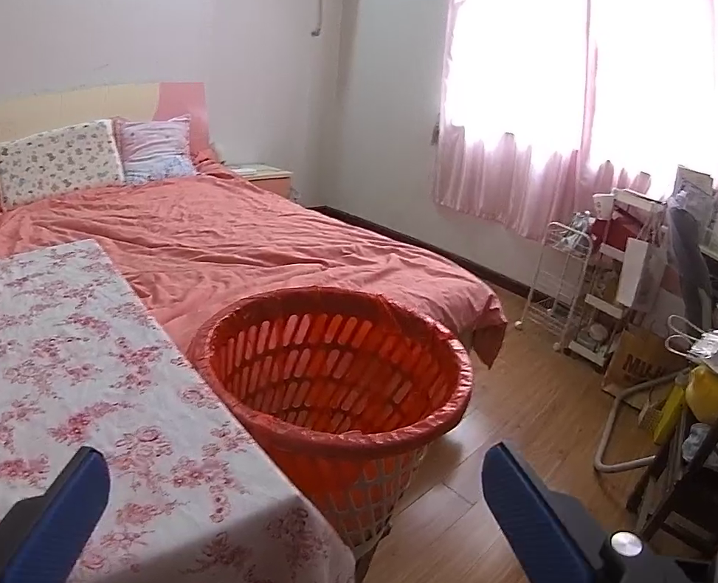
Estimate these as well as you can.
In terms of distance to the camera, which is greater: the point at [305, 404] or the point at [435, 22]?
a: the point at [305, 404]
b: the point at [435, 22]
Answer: b
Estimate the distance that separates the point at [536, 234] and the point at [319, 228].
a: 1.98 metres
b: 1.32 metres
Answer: b
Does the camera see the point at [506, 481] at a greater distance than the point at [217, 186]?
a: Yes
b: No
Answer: b
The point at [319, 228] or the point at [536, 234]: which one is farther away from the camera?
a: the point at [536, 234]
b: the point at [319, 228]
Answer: a
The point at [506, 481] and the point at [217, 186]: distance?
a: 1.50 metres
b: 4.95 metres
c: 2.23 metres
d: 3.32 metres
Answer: c
